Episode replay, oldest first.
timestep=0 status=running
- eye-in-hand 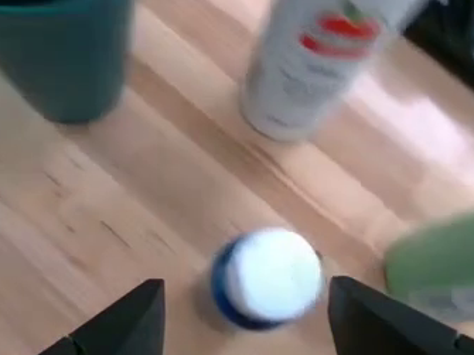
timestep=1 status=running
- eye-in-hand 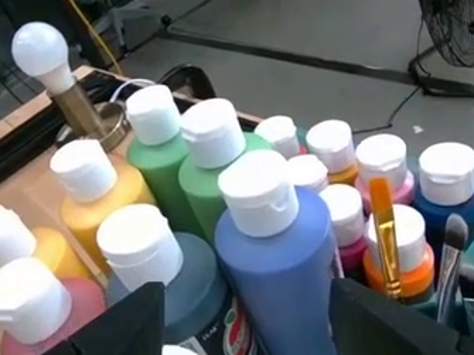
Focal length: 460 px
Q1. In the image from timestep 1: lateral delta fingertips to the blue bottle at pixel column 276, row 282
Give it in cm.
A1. right by 1.5 centimetres

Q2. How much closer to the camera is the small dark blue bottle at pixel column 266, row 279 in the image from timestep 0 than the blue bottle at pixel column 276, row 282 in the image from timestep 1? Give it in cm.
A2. 4.6 centimetres

